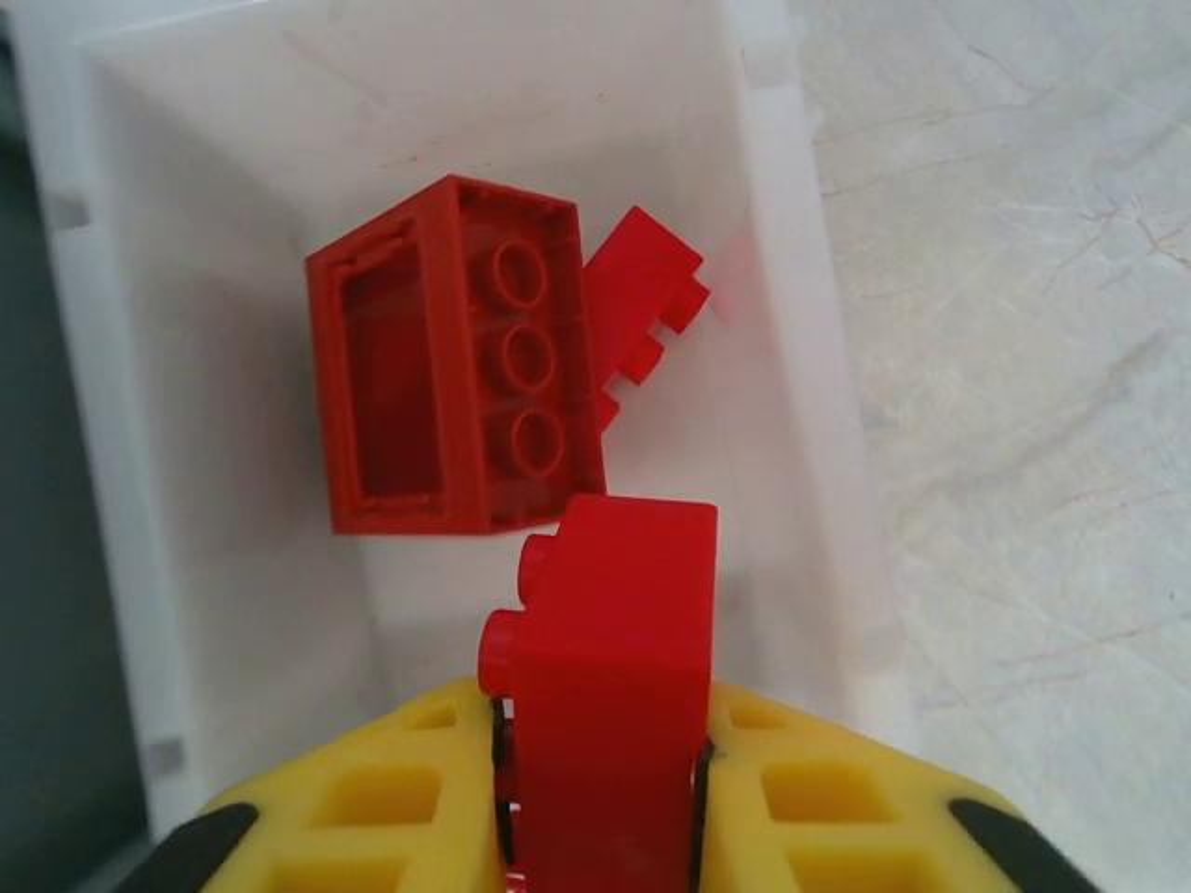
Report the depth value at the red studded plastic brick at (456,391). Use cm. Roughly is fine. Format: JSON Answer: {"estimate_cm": 13}
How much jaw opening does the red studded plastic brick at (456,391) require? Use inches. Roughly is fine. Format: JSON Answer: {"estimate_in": 2}
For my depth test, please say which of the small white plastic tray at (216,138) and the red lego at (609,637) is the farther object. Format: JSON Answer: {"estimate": "small white plastic tray"}
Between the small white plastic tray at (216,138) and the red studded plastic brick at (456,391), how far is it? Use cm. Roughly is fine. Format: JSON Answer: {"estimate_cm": 7}
